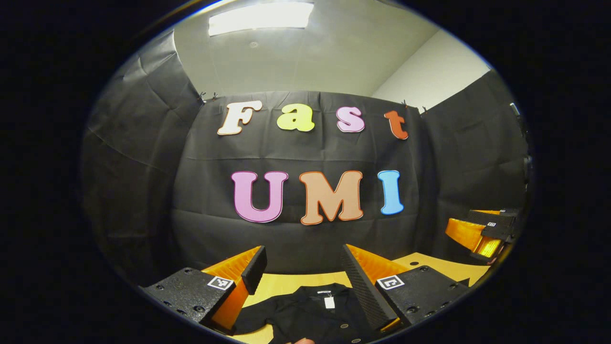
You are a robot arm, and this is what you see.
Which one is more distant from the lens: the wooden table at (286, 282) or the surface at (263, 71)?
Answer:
The surface at (263, 71).
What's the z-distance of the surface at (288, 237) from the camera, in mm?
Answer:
Around 651 mm.
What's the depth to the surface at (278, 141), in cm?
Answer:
Around 80.3 cm.
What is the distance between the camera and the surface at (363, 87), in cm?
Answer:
Around 200.7 cm.
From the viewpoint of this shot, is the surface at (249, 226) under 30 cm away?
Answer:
Nope.
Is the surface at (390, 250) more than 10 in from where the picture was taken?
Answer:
Yep.
